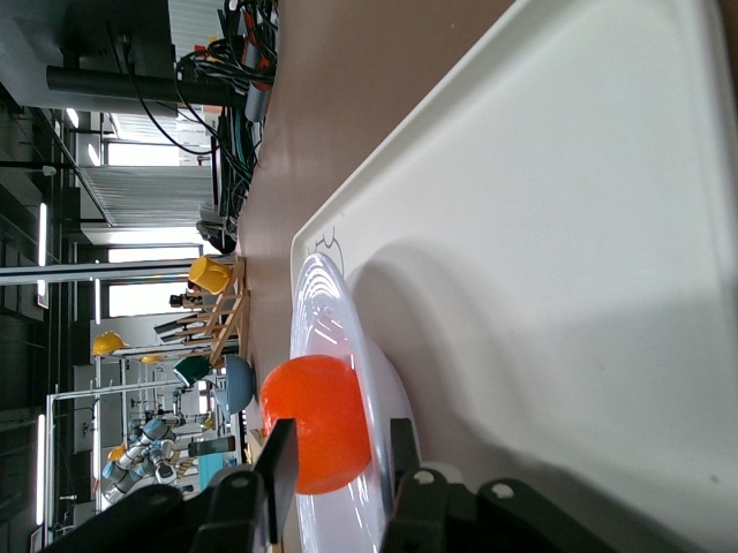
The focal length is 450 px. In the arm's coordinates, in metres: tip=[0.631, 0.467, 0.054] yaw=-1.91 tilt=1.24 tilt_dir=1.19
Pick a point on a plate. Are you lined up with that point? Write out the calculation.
Plate: at (344, 519)
Going straight down, the gripper lands at: (454, 422)
Gap right in the picture: about -0.098 m
Gap up in the picture: about -0.095 m
Picture right, in the arm's axes = (cos(yaw), sin(yaw)) = (cos(-1.91), sin(-1.91)) = (-0.333, -0.943)
Picture up, in the arm's axes = (-sin(yaw), cos(yaw)) = (0.943, -0.333)
Move = gap right * picture right + gap up * picture up = -0.098 * (-0.333, -0.943) + (-0.095) * (0.943, -0.333) = (-0.057, 0.124) m
Goal = tip + move = (0.631, 0.467) + (-0.057, 0.124) = (0.574, 0.591) m
Length of the move = sqrt((-0.057)^2 + 0.124^2) = 0.136 m
Lined up (within 0.02 m)? 0.136 >= 0.02, so no
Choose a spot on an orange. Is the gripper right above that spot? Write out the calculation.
Orange: at (311, 391)
Going straight down, the gripper lands at: (454, 422)
Gap right in the picture: about -0.053 m
Gap up in the picture: about 0.003 m
Picture right, in the arm's axes = (cos(yaw), sin(yaw)) = (cos(-1.91), sin(-1.91)) = (-0.333, -0.943)
Picture up, in the arm's axes = (-sin(yaw), cos(yaw)) = (0.943, -0.333)
Move = gap right * picture right + gap up * picture up = -0.053 * (-0.333, -0.943) + 0.003 * (0.943, -0.333) = (0.020, 0.049) m
Goal = tip + move = (0.631, 0.467) + (0.020, 0.049) = (0.651, 0.516) m
Length of the move = sqrt(0.020^2 + 0.049^2) = 0.053 m
Lined up (within 0.02 m)? 0.053 >= 0.02, so no
